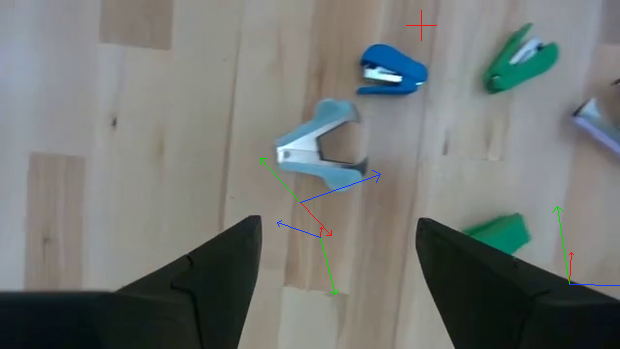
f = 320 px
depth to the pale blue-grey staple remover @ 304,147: 0.19 m
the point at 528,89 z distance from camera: 0.20 m
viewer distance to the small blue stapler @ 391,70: 0.18 m
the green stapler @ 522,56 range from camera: 0.18 m
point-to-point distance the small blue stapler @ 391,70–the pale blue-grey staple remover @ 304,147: 0.07 m
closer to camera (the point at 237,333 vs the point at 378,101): The point at 237,333
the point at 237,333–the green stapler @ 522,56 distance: 0.20 m
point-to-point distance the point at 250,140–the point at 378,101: 0.09 m
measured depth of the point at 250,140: 0.20 m
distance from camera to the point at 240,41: 0.20 m
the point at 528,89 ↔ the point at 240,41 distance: 0.18 m
